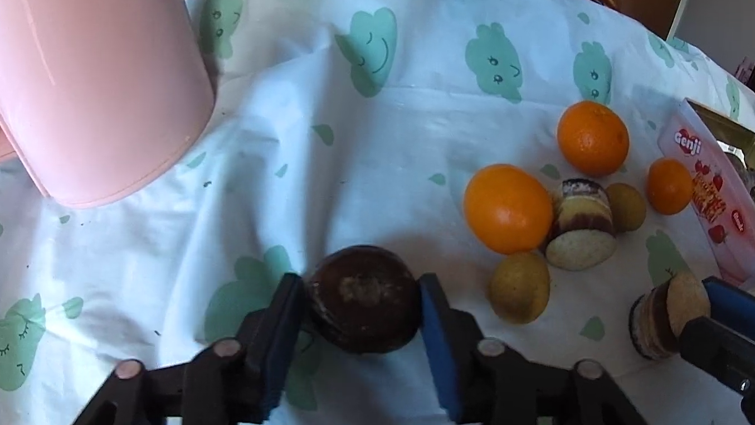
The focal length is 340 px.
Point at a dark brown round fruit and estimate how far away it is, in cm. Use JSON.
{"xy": [364, 307], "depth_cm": 10.1}
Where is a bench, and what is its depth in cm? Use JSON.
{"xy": [313, 95], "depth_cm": 16.8}
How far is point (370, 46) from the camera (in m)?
0.208
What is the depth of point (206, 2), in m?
0.210
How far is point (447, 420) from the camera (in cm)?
9.4
